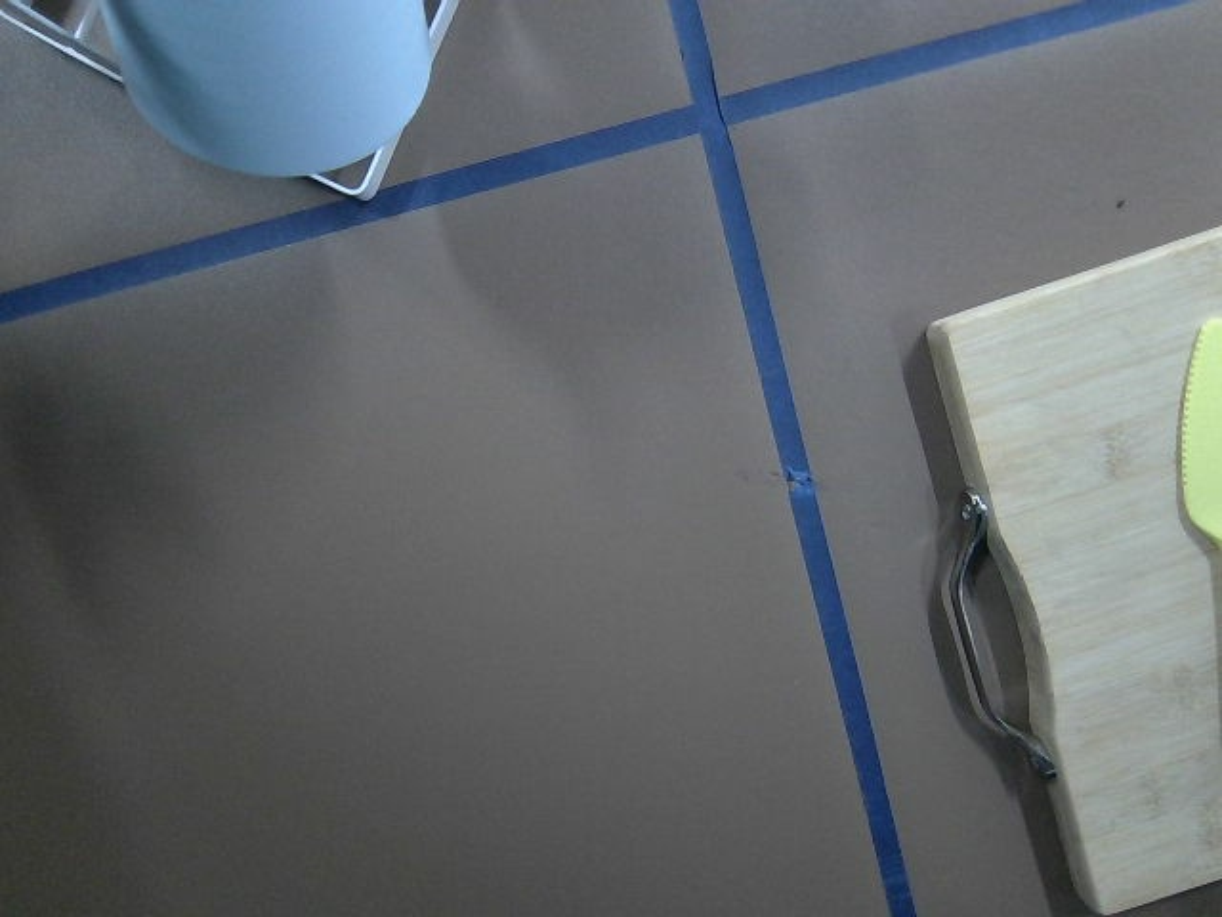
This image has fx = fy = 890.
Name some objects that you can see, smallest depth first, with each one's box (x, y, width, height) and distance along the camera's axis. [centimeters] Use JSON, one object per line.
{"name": "light blue container", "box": [101, 0, 331, 176], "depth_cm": 18.7}
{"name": "wooden cutting board", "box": [928, 229, 294, 684], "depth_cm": 30.5}

